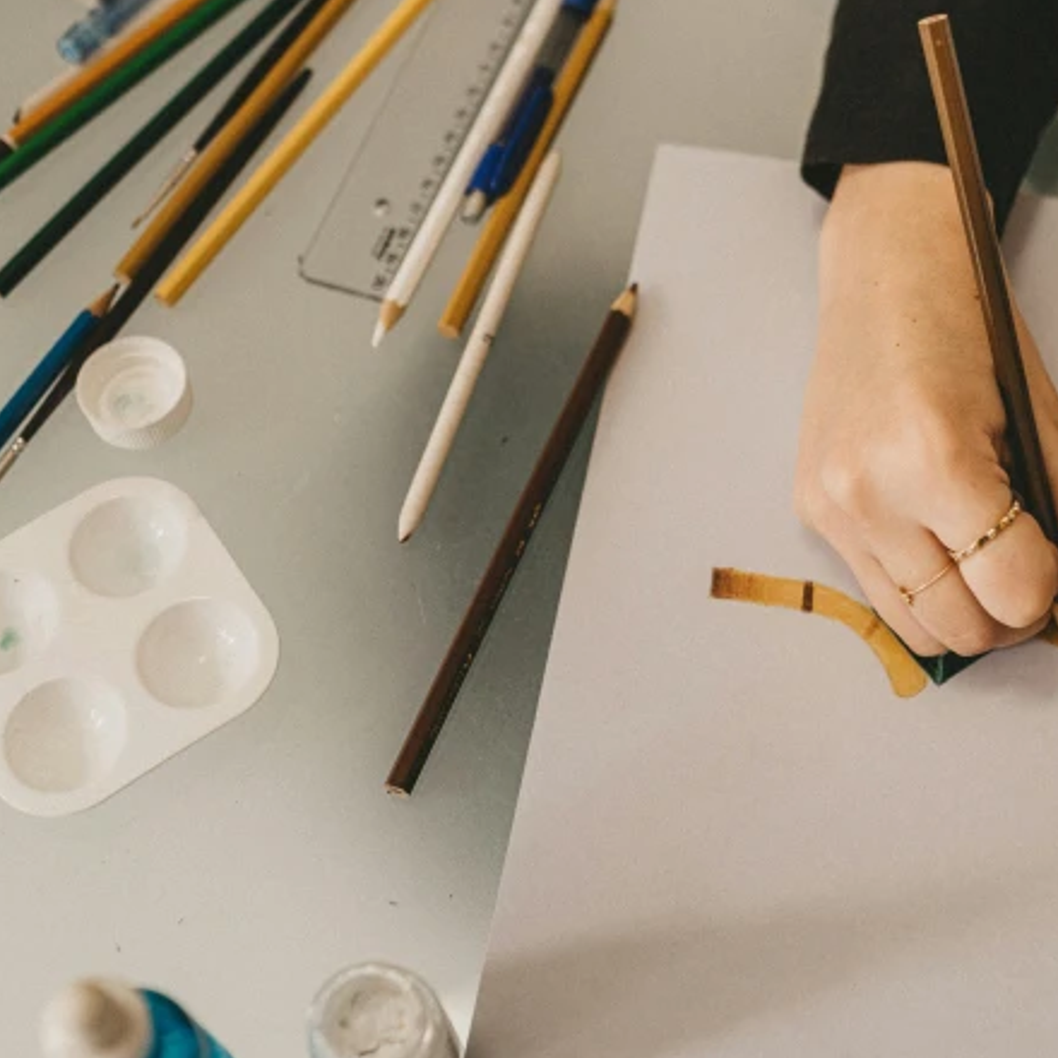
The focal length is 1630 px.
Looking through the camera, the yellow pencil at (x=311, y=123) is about 20.8 inches away.
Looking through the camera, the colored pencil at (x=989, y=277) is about 16.6 inches away.
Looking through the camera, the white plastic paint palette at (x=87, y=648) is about 18.1 inches away.
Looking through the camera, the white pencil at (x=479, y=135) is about 20.8 inches away.
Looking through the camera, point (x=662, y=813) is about 17.5 inches away.
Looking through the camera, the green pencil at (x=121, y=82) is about 20.8 inches away.
